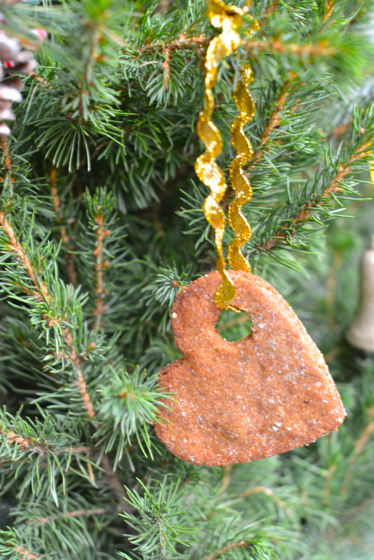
From where the picture was taken, pixel x=50, y=70 is about 17.7 cm away.
Ranking the brown baked cookie near x=244, y=379 and the hole in cookie near x=233, y=325 by depth, the farther comes out as the hole in cookie.
Judging by eye, the sparkly glitter ribbon near x=239, y=171 is 18.5 cm from the camera.
The distance from the brown baked cookie near x=244, y=379 to the sparkly glitter ribbon near x=239, y=171 is 6.8 cm.
